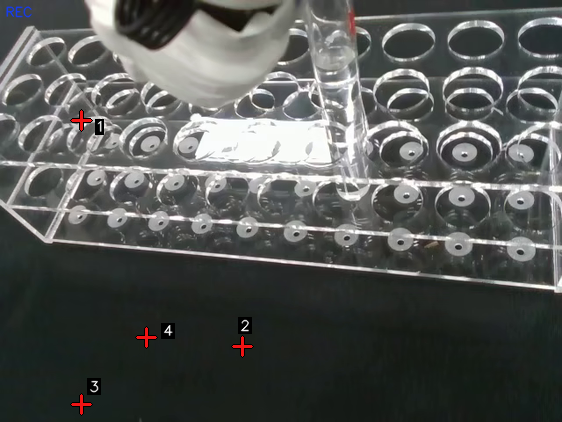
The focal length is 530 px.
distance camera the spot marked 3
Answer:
22.8 cm
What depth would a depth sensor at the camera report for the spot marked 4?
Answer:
23.8 cm
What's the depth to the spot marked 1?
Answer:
23.9 cm
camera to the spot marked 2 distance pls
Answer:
22.6 cm
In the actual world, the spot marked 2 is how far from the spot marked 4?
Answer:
4.5 cm
